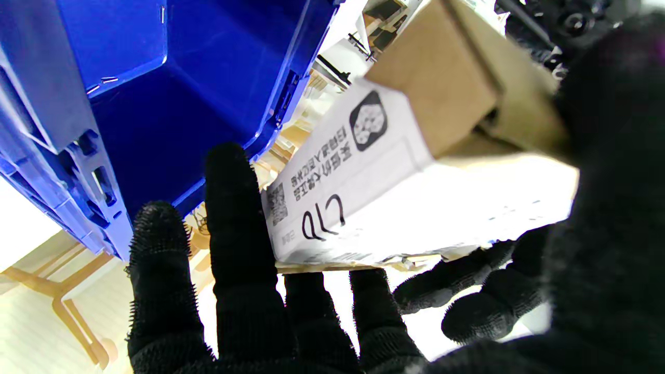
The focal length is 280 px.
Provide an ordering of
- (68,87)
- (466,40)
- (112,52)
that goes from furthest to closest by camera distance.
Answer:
(112,52) > (68,87) > (466,40)

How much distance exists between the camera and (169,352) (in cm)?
8.3

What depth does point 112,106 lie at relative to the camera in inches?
10.79

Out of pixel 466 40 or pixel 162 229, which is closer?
pixel 466 40

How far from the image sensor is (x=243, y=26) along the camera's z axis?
0.242m

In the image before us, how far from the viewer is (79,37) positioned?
0.717 feet

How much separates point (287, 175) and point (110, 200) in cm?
10.4

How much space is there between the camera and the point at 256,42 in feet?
0.812

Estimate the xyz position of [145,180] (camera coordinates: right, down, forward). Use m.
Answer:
(-0.163, -0.009, 0.256)

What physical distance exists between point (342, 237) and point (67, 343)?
1.952 ft

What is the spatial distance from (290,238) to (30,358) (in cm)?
59.0

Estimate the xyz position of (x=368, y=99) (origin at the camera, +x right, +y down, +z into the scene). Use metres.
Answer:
(0.009, -0.020, 0.061)

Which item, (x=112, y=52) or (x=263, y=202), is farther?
(x=112, y=52)

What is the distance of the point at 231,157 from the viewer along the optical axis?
0.340 ft

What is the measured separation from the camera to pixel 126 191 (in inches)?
9.62

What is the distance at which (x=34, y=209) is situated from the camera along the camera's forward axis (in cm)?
30.3

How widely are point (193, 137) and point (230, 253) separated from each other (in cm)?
24.4

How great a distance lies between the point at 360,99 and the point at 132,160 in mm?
269

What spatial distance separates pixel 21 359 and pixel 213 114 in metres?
0.477

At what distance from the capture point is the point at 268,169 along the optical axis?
0.839 metres

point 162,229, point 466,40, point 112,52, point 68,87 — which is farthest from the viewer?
point 112,52

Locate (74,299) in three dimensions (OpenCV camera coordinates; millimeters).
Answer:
(-434, 189, 483)
